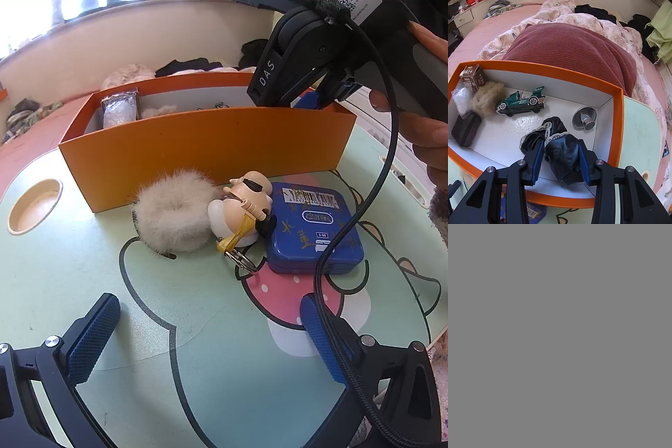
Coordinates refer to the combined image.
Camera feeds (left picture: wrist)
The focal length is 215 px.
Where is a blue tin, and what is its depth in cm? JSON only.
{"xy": [314, 227], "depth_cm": 11.9}
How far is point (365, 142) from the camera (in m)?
0.253
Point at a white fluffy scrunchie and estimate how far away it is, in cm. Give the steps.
Location: (168, 213)
Endpoints: (135, 226), (208, 204)
Size in pixels = √((208 − 135)² + (226 − 204)²) = 76 px
Physical size ≈ 4.6 cm
Depth = focal length × physical size / size in pixels = 215 × 4.6 / 76 = 13.0 cm
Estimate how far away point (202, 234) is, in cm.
12.3
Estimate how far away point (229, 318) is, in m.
0.109
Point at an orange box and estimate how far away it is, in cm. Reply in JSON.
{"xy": [203, 145], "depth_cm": 13.5}
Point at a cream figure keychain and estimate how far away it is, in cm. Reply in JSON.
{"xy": [241, 213], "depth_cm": 11.3}
